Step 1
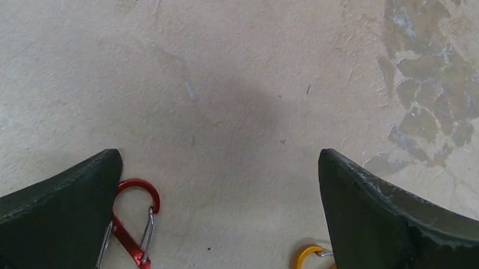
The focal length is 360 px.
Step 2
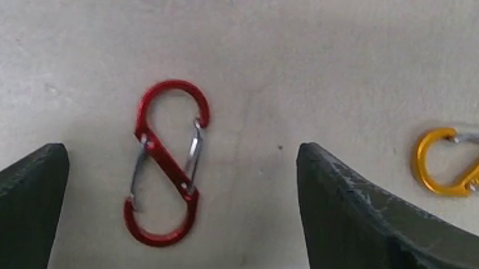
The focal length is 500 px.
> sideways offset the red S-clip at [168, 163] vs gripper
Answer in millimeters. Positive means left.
4
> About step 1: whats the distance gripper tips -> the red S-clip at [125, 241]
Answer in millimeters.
53
